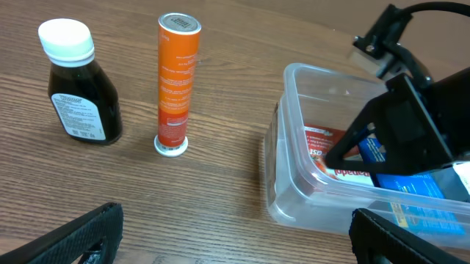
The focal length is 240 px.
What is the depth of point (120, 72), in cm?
30.4
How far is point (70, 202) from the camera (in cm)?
19.5
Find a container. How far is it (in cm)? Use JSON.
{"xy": [313, 201], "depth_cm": 16.1}
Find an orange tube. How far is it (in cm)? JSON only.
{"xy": [180, 26], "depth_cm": 15.2}
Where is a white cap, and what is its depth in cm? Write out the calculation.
Location: (64, 33)
Opposite edges: (60, 19), (72, 66)
Apparent size = sqrt((72 - 60)^2 + (66 - 19)^2) = 49 px
Actual size: about 3.4 cm
Depth = focal length * actual size / apparent size = 240 * 3.4 / 49 = 16.7 cm
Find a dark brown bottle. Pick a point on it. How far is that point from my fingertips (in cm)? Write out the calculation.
Where the fingertips would meet: at (233, 217), depth: about 9.5 cm
Dark brown bottle: at (82, 90), depth: about 18.1 cm
Ahead = object depth - fingertip depth = 18.1 - 9.5 = 8.6 cm
Right of the fingertips: about -11.6 cm
Down from the fingertips: about -6.6 cm
Straight-line distance = sqrt(ahead^2 + right^2 + down^2) = sqrt(8.6^2 + (-11.6)^2 + (-6.6)^2) = 15.9 cm
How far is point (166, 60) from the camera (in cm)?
16.2
